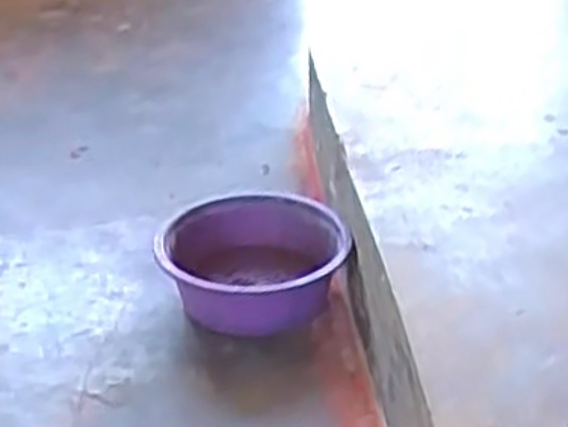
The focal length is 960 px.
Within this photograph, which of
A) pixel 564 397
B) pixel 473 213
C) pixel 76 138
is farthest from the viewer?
pixel 76 138

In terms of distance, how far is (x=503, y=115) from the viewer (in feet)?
5.238

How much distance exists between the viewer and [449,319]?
44.47 inches

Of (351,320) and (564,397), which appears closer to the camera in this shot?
(564,397)

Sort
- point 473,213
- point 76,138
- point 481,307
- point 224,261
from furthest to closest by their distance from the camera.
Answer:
point 76,138 > point 224,261 > point 473,213 > point 481,307

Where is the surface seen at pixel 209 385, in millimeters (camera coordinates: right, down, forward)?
(-102, 234, 1300)

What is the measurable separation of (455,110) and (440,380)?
658 millimetres

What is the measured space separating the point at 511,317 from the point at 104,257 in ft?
2.263

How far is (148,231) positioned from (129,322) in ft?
0.637

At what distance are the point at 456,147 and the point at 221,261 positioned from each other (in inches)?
15.96

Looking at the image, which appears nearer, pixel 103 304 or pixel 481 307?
pixel 481 307

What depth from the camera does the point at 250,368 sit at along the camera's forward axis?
134.0cm

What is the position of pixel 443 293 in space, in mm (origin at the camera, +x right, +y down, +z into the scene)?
(194, 98, 1179)

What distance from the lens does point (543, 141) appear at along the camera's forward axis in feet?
5.038

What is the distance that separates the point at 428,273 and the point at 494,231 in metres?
0.165

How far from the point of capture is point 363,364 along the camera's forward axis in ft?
4.320

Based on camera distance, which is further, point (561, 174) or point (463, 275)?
point (561, 174)

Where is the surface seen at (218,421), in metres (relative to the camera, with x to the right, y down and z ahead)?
(-0.086, 0.273, 1.251)

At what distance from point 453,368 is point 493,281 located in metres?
0.196

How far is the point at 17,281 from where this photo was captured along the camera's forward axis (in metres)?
1.553

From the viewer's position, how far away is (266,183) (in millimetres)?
1829

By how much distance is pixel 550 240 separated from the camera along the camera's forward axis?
130.9cm

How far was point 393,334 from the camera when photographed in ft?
3.757
